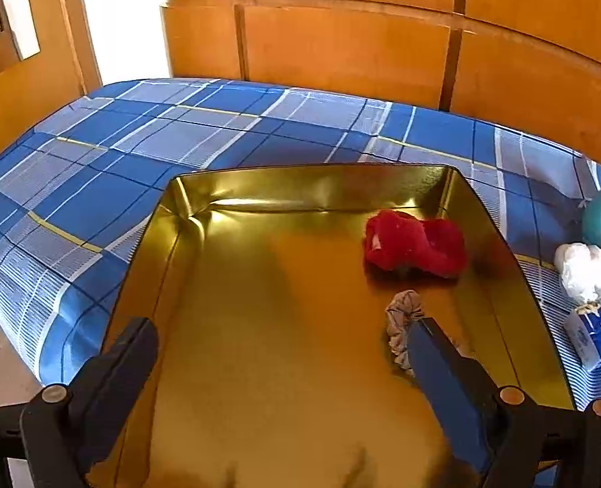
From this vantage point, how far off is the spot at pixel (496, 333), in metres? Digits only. 0.238
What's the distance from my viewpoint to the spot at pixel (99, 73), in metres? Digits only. 1.504
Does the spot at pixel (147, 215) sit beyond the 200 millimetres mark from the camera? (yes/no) yes
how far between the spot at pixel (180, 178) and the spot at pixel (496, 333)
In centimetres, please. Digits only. 30.1
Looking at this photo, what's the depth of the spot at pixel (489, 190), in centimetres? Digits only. 36.4
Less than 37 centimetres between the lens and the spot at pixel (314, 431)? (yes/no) yes
